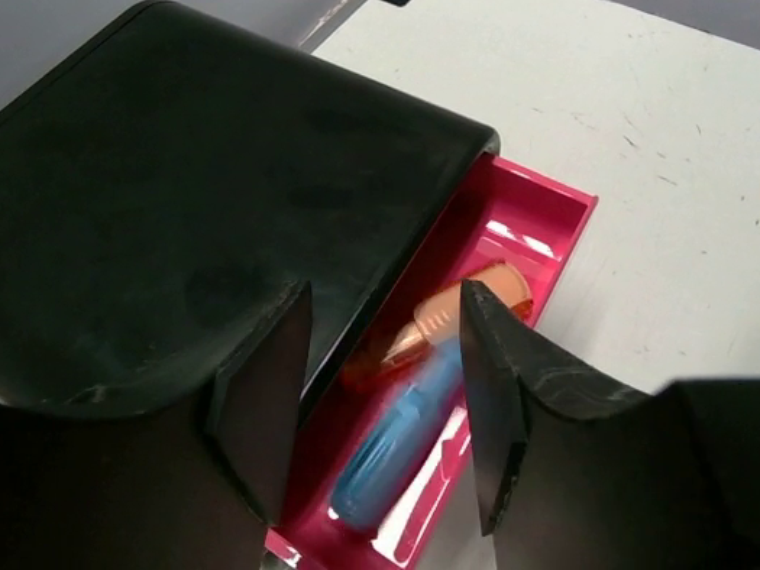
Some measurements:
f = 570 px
### How far is it from the fingertips to the blue pen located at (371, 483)? Answer in millimetres.
78 mm

